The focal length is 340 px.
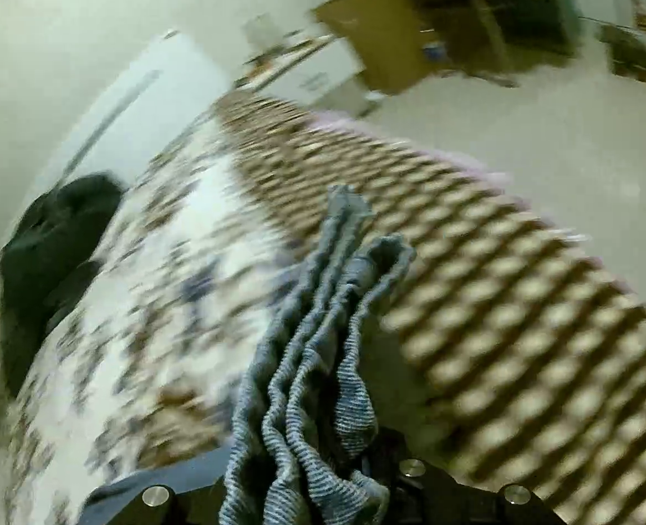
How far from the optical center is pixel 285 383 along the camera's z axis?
0.283 feet

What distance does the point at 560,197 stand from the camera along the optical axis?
727 mm

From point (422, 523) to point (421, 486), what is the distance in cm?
1.0

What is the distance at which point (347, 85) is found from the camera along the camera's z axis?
155.4cm

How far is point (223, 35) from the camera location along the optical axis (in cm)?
140.5

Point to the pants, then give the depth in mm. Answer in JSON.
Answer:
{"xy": [303, 391], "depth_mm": 82}

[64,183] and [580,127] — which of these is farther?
[64,183]

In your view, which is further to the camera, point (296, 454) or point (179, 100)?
point (179, 100)

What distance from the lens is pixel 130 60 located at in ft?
4.053

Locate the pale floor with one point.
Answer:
(614,158)

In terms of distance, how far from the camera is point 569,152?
784 mm

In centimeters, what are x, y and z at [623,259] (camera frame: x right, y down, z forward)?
(67.2, -3.9, 54.6)

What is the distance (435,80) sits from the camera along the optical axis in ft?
4.540

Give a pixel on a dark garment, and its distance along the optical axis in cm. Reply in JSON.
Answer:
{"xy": [54, 246], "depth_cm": 97.5}

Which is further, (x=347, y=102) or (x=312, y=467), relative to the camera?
(x=347, y=102)

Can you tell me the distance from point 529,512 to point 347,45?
5.883 feet

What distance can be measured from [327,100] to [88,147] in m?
1.199

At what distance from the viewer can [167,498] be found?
0.059 metres

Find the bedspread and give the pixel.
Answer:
(159, 281)

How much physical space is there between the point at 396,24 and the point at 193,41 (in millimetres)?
977

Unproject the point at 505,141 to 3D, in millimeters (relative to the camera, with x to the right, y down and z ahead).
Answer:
(578, -414, 940)
